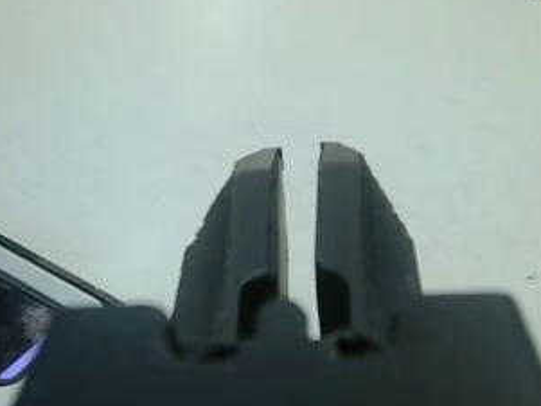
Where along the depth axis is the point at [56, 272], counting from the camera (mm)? Roughly 176mm
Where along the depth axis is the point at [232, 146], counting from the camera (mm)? Roughly 272mm
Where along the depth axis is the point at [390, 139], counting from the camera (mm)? Roughly 298mm
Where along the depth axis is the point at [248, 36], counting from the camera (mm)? Roughly 368mm
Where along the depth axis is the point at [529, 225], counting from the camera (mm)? Roughly 256mm
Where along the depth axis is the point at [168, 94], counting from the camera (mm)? Roughly 300mm
